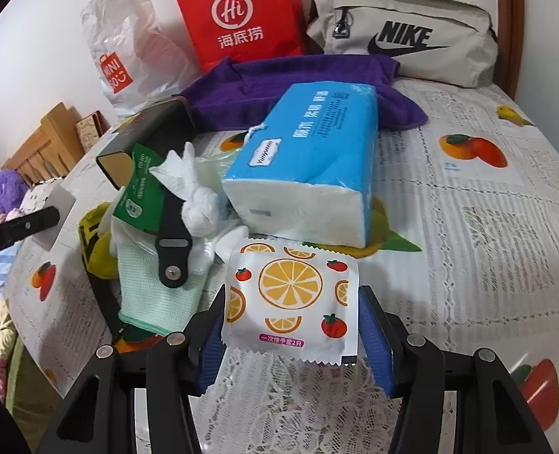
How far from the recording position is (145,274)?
0.157 meters

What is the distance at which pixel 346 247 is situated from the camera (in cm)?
16.6

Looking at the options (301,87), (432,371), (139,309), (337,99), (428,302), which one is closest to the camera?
(432,371)

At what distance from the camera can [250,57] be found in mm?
429

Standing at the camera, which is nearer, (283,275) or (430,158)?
(283,275)

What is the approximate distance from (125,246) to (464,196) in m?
0.267

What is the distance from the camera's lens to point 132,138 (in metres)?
0.232

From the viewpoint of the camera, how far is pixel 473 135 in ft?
0.701

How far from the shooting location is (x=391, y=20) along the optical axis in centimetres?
28.1

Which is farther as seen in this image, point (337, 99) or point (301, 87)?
point (301, 87)

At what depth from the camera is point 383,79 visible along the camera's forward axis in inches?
10.64

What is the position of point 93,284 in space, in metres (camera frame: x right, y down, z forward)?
(-0.184, 0.056, 0.194)

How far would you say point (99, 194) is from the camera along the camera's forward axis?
30.2cm

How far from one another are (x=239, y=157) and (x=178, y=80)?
45.1 centimetres

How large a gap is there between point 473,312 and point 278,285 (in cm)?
12.0

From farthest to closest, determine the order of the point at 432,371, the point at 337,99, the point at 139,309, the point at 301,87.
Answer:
the point at 301,87 > the point at 337,99 > the point at 139,309 > the point at 432,371

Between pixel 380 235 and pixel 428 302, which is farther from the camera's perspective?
pixel 380 235

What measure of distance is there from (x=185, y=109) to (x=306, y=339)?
30.9 centimetres

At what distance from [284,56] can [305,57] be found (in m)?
0.042

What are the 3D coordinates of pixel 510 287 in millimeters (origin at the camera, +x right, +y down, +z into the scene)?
(154, 42, 113)

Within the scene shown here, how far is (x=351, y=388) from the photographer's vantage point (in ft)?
0.360

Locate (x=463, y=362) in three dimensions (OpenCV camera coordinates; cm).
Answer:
(6.0, 4.6, 5.8)

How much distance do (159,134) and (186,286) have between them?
19.2cm
